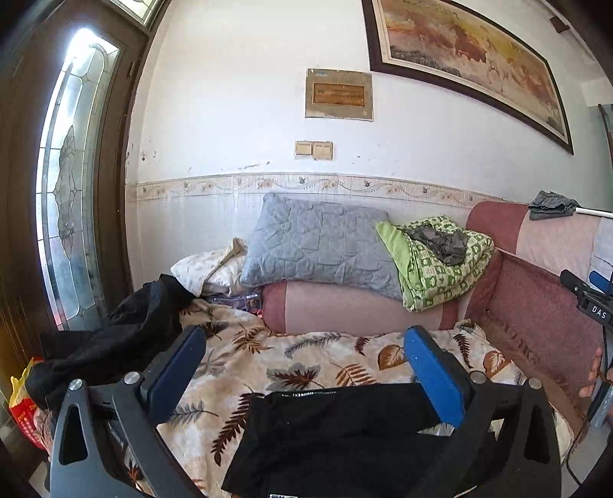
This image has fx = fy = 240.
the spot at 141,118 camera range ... 1013 millimetres
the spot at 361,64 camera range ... 927 millimetres
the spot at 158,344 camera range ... 570 millimetres
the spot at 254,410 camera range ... 443 millimetres
